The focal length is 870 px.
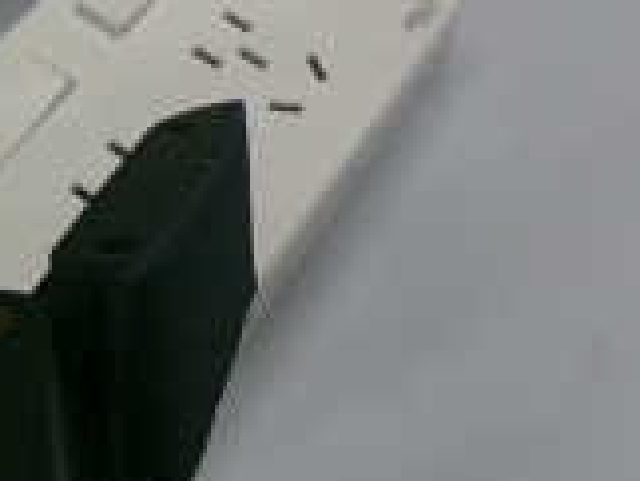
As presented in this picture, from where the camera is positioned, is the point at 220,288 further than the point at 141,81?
No

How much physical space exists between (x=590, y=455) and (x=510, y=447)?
0.77 inches

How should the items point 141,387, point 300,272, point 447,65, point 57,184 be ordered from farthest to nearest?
point 447,65 → point 300,272 → point 57,184 → point 141,387

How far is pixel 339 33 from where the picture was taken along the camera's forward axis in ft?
0.693

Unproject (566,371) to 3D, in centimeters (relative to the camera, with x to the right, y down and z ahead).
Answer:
(6.1, 3.2, 21.1)

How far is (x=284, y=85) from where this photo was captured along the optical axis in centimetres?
20.5

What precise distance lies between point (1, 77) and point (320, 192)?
7.7cm

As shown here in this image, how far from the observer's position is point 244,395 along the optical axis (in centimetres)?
20.5

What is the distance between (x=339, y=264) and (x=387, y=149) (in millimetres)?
35

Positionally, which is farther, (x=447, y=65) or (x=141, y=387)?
(x=447, y=65)

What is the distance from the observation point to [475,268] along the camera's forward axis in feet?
0.717

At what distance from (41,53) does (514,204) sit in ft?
0.402

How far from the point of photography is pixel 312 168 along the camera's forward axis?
0.199 metres

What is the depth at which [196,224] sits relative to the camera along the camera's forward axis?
0.087m

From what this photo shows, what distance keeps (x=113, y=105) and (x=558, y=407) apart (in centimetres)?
12.7

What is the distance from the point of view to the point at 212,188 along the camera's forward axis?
9.2 centimetres

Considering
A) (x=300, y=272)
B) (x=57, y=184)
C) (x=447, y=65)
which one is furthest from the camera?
(x=447, y=65)

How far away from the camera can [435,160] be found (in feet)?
0.747

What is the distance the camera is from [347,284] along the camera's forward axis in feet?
0.705

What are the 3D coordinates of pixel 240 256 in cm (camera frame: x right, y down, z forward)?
(-0.9, 0.2, 10.1)

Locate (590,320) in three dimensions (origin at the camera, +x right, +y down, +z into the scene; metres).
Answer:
(0.069, 0.020, 0.216)

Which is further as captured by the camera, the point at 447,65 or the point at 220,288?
the point at 447,65
